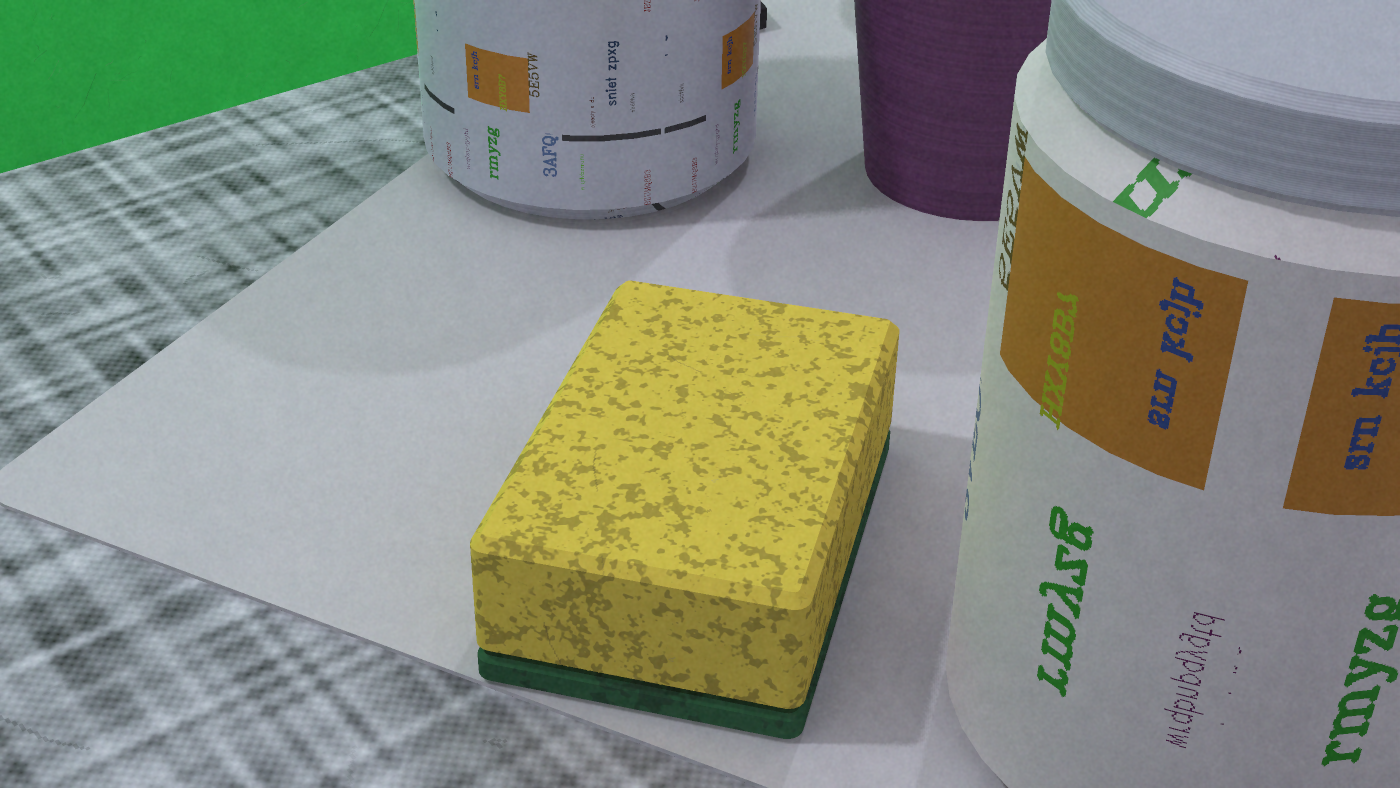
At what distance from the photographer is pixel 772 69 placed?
538 millimetres

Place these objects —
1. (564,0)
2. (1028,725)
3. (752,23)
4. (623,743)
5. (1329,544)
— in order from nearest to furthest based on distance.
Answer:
1. (1329,544)
2. (1028,725)
3. (623,743)
4. (564,0)
5. (752,23)

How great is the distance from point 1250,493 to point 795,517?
0.09 meters

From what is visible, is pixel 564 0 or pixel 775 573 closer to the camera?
pixel 775 573

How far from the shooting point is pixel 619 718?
0.32m

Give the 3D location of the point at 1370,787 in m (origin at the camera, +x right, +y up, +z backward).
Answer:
(0.098, -0.058, -0.275)

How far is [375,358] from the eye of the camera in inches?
16.17

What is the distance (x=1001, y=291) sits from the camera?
10.68 inches

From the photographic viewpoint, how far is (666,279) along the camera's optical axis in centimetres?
44.0

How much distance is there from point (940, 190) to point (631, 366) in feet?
0.46

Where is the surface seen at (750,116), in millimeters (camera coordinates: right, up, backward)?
(13, 70, -475)

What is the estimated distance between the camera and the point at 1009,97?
44.2 centimetres

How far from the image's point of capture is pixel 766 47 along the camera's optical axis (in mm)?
550

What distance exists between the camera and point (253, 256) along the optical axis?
448mm

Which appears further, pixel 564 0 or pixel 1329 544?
pixel 564 0

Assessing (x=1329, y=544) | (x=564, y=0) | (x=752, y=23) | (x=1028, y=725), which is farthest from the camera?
(x=752, y=23)

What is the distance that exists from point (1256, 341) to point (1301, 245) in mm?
14

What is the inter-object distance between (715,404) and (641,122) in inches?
4.83

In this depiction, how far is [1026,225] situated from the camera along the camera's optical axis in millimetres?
258

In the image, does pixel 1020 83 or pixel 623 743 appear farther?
pixel 623 743

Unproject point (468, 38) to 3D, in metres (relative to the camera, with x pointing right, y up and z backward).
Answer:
(-0.054, 0.083, -0.439)

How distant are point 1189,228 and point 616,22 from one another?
0.22m

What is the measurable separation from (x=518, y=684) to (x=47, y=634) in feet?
0.29
